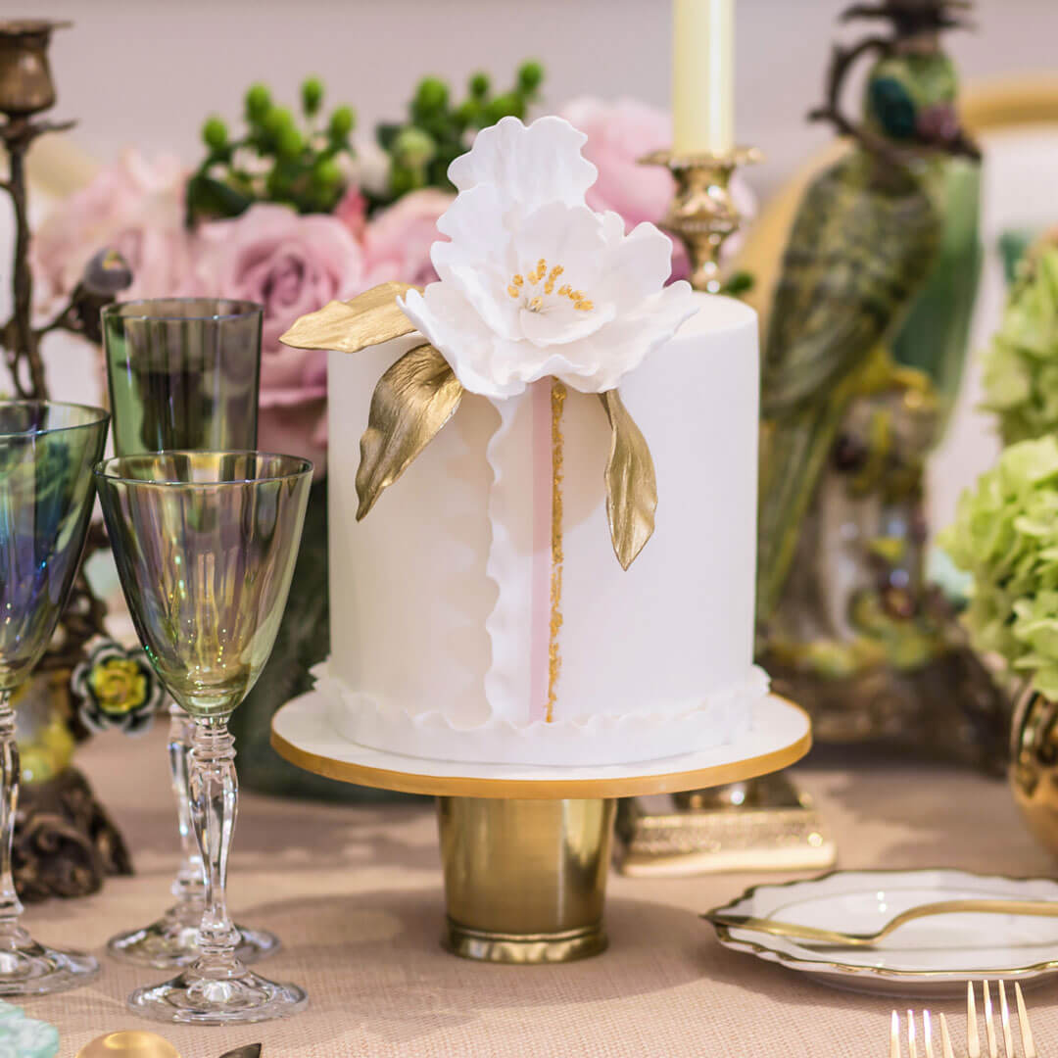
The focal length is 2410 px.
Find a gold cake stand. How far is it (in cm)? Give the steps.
Location: (530, 823)
Edges: (280, 755), (809, 747)
Span in pixels = sqrt((809 - 280)**2 + (755 - 747)**2) = 529 px
Real span ~ 19.1 cm
Depth = focal length * real span / span in pixels = 2410 * 19.1 / 529 = 87.0 cm
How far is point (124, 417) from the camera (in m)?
0.901
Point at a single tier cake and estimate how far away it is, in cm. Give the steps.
Location: (544, 489)
Edges: (539, 123), (544, 764)
Span in pixels = sqrt((544 - 539)**2 + (764 - 123)**2) = 641 px
Real span ~ 21.8 cm
Depth = focal length * real span / span in pixels = 2410 * 21.8 / 641 = 82.0 cm
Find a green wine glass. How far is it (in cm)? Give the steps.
Location: (156, 413)
Edges: (182, 298), (182, 964)
Span in pixels = 964 - 298 = 666 px
Real span ~ 24.7 cm
Depth = focal length * real span / span in pixels = 2410 * 24.7 / 666 = 89.4 cm
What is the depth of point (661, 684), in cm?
83.3
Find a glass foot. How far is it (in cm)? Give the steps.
Location: (218, 999)
Edges: (129, 1001), (307, 996)
Span in pixels = sqrt((307 - 129)**2 + (1001 - 996)**2) = 178 px
Real span ~ 6.1 cm
Depth = focal length * real span / span in pixels = 2410 * 6.1 / 178 = 82.6 cm
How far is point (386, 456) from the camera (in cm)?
80.2
